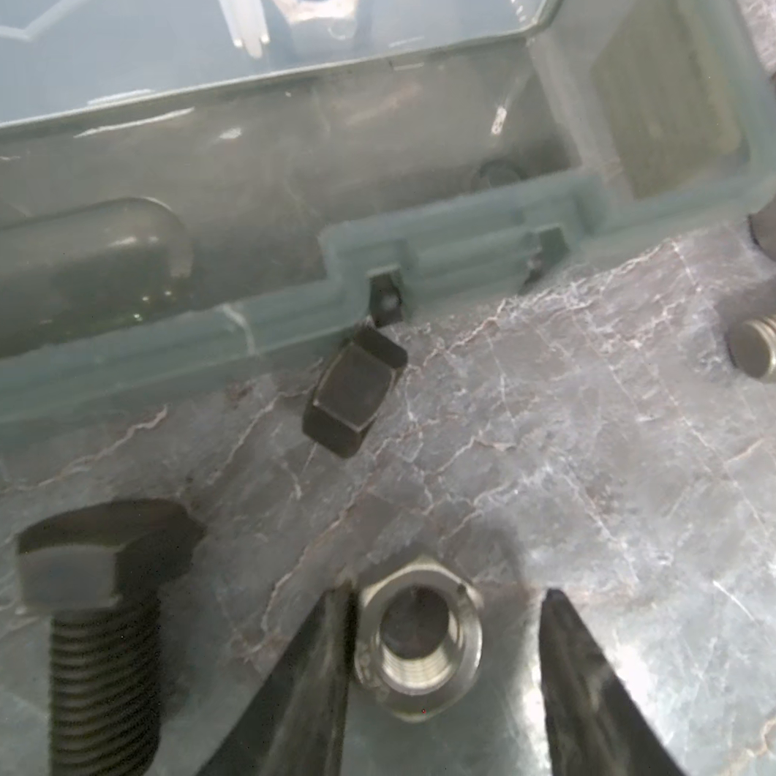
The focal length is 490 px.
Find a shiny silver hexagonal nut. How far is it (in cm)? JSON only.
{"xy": [417, 646], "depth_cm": 9.9}
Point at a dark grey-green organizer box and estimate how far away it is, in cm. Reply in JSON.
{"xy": [64, 294], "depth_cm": 10.0}
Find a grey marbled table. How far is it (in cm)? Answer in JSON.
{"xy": [671, 583], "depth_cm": 11.0}
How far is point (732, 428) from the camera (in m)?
0.119
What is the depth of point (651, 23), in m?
0.091
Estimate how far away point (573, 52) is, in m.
0.116
